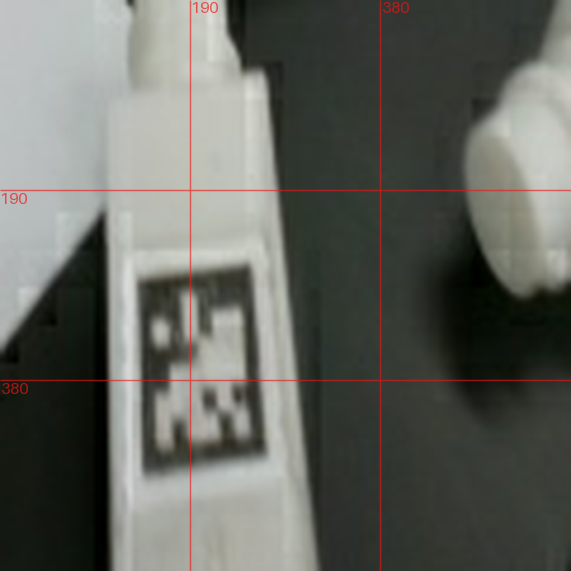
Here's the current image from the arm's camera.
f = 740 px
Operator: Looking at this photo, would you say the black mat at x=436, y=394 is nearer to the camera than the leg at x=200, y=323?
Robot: no
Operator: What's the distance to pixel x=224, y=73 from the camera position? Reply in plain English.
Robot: From the lens, pixel x=224, y=73 is about 14.3cm away.
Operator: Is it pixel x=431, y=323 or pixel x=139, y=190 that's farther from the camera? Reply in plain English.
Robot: For pixel x=431, y=323 versus pixel x=139, y=190, the deeper object is pixel x=431, y=323.
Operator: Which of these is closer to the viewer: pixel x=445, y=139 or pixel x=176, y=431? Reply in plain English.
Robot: Pixel x=445, y=139 and pixel x=176, y=431 differ in depth, and the closer of them is pixel x=176, y=431.
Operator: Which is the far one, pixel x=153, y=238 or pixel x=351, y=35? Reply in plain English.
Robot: Between pixel x=153, y=238 and pixel x=351, y=35, the one lying at greater depth is pixel x=351, y=35.
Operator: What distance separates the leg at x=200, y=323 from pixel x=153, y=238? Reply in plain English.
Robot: The leg at x=200, y=323 and pixel x=153, y=238 sit about 1.2cm from each other.
